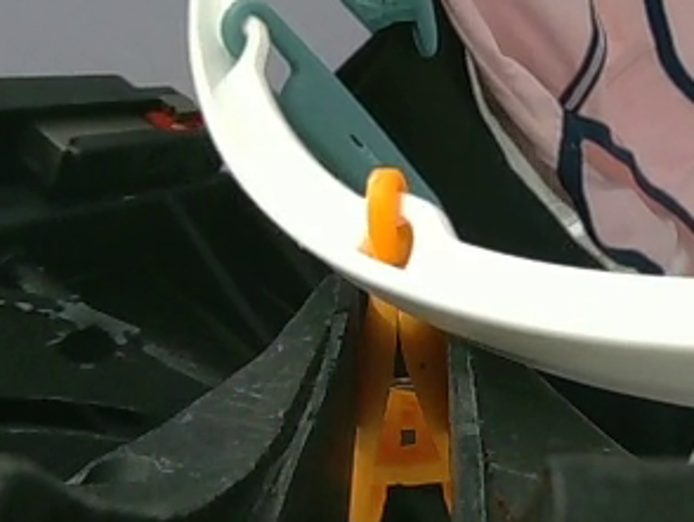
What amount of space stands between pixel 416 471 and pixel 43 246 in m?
0.076

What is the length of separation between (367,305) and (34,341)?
2.16 inches

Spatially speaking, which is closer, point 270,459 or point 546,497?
point 546,497

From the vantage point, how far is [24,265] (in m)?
0.160

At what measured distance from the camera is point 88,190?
17.5cm

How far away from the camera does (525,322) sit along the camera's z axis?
0.102 meters

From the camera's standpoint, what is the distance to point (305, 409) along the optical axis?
0.309 feet

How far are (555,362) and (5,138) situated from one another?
4.26 inches

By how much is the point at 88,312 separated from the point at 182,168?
0.151ft

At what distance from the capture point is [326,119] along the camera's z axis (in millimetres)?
169

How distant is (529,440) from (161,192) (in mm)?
121

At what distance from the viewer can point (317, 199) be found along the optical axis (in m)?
0.137

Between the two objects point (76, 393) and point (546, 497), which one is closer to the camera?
point (546, 497)

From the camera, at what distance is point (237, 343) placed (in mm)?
191

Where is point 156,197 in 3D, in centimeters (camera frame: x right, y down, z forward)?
(-3.7, -1.3, 18.6)

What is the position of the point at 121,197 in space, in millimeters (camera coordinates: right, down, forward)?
(-42, -12, 181)

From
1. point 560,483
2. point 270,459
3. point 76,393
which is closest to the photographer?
point 560,483

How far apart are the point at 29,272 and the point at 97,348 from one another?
17 mm

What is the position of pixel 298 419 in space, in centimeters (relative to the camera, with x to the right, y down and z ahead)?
(-0.4, 1.5, 9.2)

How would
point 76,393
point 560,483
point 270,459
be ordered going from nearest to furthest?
point 560,483 → point 270,459 → point 76,393

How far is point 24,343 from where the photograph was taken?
0.497ft

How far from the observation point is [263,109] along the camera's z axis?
0.160m

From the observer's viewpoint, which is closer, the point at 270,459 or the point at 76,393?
the point at 270,459
